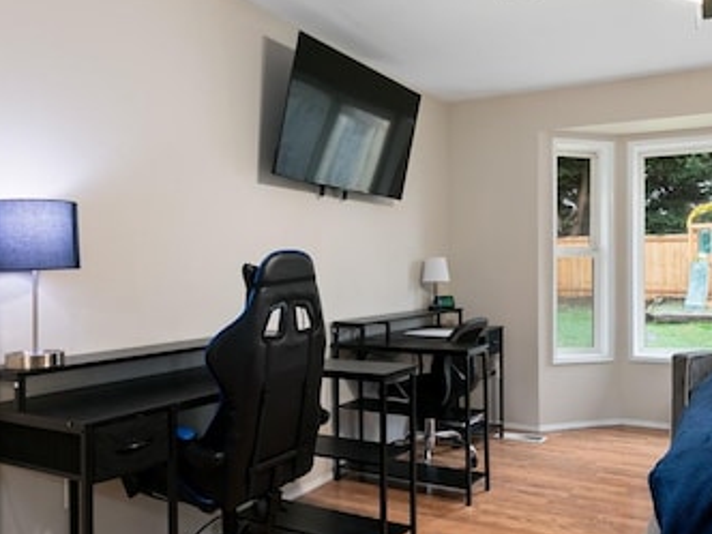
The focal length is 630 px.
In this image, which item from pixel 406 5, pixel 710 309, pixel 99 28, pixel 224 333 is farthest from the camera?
pixel 710 309

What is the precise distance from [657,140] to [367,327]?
2.65 metres

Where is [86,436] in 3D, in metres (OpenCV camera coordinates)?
(-0.75, 0.48, 1.91)

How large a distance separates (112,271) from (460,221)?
2.95 metres

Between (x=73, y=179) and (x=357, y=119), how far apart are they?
1.62 m

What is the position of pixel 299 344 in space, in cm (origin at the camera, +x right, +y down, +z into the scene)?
(-19, 28, 235)

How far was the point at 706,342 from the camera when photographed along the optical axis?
175 inches

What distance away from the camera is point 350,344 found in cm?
360

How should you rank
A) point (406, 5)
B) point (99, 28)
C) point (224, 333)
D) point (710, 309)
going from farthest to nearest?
point (710, 309) → point (406, 5) → point (99, 28) → point (224, 333)

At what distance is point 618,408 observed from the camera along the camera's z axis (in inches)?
183

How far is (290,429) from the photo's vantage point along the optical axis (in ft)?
7.91

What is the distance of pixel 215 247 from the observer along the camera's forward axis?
3039 mm

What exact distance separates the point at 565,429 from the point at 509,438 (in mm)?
485

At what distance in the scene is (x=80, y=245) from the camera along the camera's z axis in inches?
98.6

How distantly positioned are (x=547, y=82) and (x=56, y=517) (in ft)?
12.4

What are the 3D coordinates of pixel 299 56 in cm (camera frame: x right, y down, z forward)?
(-26, -102, 316)

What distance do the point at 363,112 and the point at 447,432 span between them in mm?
2192

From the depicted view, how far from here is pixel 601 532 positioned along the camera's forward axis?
2797 millimetres

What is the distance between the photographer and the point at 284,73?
3396 millimetres

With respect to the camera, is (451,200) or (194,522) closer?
(194,522)

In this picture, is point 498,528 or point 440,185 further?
point 440,185

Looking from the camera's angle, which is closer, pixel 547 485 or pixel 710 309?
pixel 547 485

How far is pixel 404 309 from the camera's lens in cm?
443
